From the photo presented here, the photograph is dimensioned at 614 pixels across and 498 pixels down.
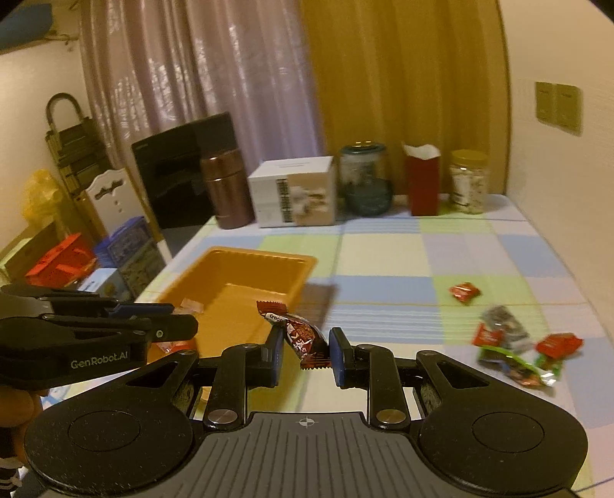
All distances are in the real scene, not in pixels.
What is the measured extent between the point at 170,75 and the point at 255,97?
0.602 meters

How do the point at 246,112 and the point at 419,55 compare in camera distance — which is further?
the point at 246,112

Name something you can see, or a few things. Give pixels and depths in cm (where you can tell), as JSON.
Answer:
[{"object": "dark red wrapped candy", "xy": [298, 332], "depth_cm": 13.5}, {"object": "checked tablecloth", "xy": [384, 264], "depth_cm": 50.3}, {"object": "small wrapped snack", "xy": [170, 346]}]

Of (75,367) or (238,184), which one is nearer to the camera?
(75,367)

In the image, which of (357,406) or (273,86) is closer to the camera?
(357,406)

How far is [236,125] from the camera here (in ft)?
5.057

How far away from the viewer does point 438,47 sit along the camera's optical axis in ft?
1.591

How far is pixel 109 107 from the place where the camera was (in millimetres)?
1530

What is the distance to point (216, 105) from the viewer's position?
1.467m

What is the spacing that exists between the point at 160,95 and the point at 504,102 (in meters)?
1.832

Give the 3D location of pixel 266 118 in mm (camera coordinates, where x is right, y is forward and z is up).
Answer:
(-224, 1482, 845)

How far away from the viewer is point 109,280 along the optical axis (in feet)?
2.575

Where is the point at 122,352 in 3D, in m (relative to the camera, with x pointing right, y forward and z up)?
(-0.090, 0.117, -0.043)

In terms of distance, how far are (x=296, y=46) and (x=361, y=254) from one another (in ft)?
4.267

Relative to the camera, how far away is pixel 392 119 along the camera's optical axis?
62.8 centimetres

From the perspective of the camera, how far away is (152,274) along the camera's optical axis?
1.004m

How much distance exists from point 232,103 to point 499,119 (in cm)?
144.6

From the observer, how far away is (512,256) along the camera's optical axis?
447 mm
